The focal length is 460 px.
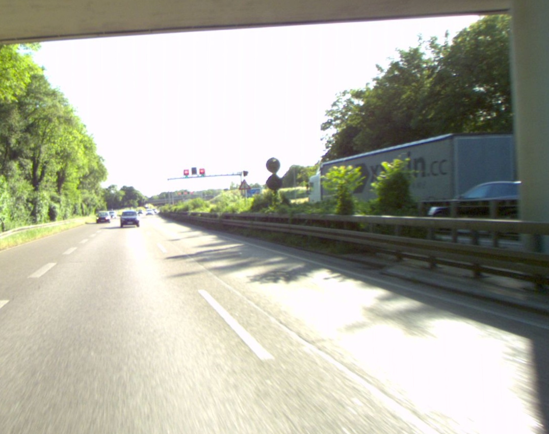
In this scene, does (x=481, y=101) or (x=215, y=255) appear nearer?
(x=215, y=255)

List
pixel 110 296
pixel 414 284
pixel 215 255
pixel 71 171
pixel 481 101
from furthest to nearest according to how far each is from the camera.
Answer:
pixel 71 171, pixel 481 101, pixel 215 255, pixel 414 284, pixel 110 296

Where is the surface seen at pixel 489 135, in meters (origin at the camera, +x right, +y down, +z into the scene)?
(7.73, -3.16, 21.77)

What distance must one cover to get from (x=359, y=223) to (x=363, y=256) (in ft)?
3.36

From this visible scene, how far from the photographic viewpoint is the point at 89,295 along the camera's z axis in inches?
339

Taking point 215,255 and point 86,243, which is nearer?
point 215,255

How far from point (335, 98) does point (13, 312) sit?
65758 mm

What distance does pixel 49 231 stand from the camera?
95.7 feet

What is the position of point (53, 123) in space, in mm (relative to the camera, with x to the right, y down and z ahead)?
(-18997, -8255, 36838)

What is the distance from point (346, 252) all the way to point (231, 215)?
1557cm

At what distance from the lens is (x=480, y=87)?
34146 mm

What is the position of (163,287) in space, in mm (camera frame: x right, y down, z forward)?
(-2350, 1502, 9620)

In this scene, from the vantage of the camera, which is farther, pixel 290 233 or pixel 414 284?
pixel 290 233

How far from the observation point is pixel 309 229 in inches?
689

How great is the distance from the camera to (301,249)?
17251mm

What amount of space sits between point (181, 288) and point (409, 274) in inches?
192

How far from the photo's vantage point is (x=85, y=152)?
2322 inches

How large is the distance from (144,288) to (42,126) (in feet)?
121

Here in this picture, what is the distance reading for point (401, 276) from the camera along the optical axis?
36.6ft

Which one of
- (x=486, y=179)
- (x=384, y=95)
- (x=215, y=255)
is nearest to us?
(x=215, y=255)

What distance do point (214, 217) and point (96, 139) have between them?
3177 centimetres

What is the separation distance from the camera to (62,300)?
26.3ft

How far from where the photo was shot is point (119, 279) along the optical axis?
1060cm
